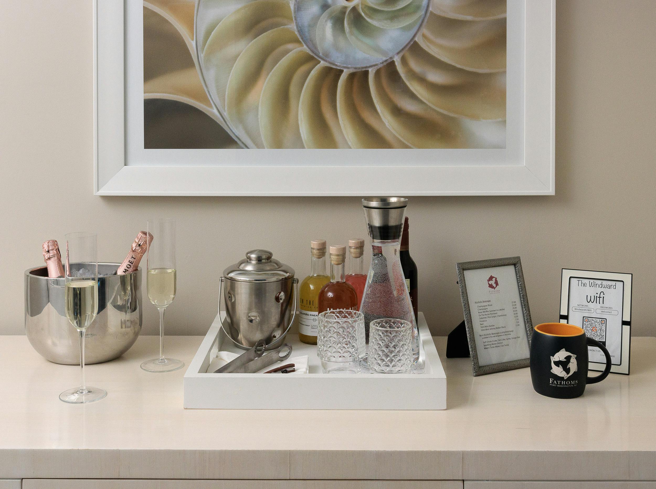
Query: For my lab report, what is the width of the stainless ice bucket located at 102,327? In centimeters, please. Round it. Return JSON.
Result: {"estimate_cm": 19}
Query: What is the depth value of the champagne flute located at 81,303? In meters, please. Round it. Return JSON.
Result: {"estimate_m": 1.15}
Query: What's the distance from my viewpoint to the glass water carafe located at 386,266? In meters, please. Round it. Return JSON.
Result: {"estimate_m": 1.25}
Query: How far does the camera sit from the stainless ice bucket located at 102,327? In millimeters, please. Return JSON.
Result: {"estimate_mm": 1284}
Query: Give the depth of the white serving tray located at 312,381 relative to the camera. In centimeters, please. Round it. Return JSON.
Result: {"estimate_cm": 114}
